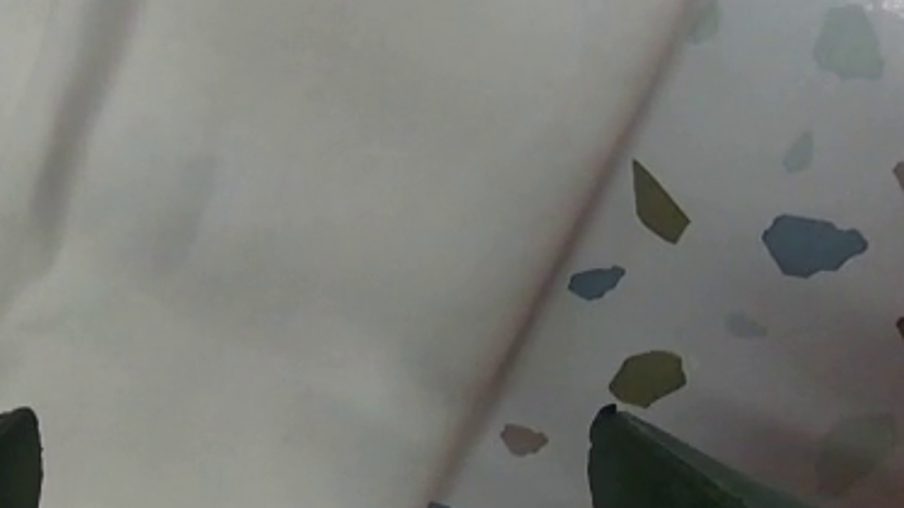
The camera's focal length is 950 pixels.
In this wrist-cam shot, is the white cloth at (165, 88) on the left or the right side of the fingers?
Going by the photo, left.
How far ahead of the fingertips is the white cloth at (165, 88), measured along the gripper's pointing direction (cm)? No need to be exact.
10 centimeters from the fingertips.
